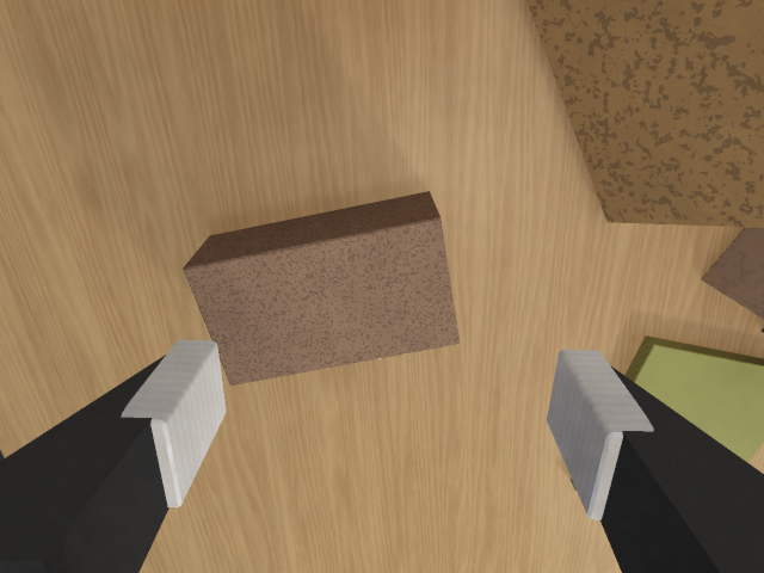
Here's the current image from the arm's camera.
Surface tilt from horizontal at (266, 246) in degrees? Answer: 89
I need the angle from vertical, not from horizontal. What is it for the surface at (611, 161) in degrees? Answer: 31
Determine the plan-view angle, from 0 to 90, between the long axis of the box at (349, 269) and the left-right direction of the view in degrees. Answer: 11
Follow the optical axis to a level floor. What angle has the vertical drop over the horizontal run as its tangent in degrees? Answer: 64
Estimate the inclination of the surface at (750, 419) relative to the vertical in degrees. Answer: 90
